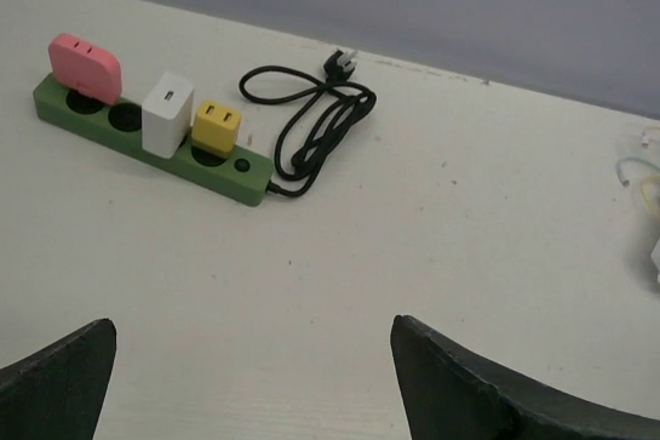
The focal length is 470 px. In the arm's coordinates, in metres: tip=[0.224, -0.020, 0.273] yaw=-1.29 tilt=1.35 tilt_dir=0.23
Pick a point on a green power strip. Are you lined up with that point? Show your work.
Green power strip: pixel (239, 177)
Spot straight below the gripper: (193, 434)
Error right in the image ≈ 0.024 m
Error up in the image ≈ 0.237 m
Image right, in the arm's axes = (cos(yaw), sin(yaw)) = (cos(-1.29), sin(-1.29)) = (0.277, -0.961)
Image up, in the arm's axes = (-sin(yaw), cos(yaw)) = (0.961, 0.277)
Move = error right × image right + error up × image up = 0.024 × (0.277, -0.961) + 0.237 × (0.961, 0.277) = (0.234, 0.043) m
Target = tip + move = (0.224, -0.020) + (0.234, 0.043) = (0.458, 0.023) m
Distance to move = √(0.234² + 0.043²) = 0.238 m
Lined up (within 0.02 m)? 0.238 ≥ 0.02, so no
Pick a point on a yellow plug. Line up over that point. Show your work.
Yellow plug: pixel (217, 123)
Spot straight below the gripper: (193, 434)
Error right in the image ≈ -0.006 m (measured parallel to the ground, though from here the point appears right of the landing spot)
Error up in the image ≈ 0.261 m
Image right, in the arm's axes = (cos(yaw), sin(yaw)) = (cos(-1.29), sin(-1.29)) = (0.277, -0.961)
Image up, in the arm's axes = (-sin(yaw), cos(yaw)) = (0.961, 0.277)
Move = error right × image right + error up × image up = -0.006 × (0.277, -0.961) + 0.261 × (0.961, 0.277) = (0.249, 0.078) m
Target = tip + move = (0.224, -0.020) + (0.249, 0.078) = (0.473, 0.058) m
Distance to move = √(0.249² + 0.078²) = 0.261 m
Lined up already (within 0.02 m)? 0.261 ≥ 0.02, so no
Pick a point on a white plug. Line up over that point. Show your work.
White plug: pixel (166, 119)
Spot straight below the gripper: (193, 434)
Error right in the image ≈ -0.051 m
Error up in the image ≈ 0.247 m
Image right, in the arm's axes = (cos(yaw), sin(yaw)) = (cos(-1.29), sin(-1.29)) = (0.277, -0.961)
Image up, in the arm's axes = (-sin(yaw), cos(yaw)) = (0.961, 0.277)
Move = error right × image right + error up × image up = -0.051 × (0.277, -0.961) + 0.247 × (0.961, 0.277) = (0.223, 0.117) m
Target = tip + move = (0.224, -0.020) + (0.223, 0.117) = (0.447, 0.097) m
Distance to move = √(0.223² + 0.117²) = 0.252 m
Lined up already (within 0.02 m)? 0.252 ≥ 0.02, so no
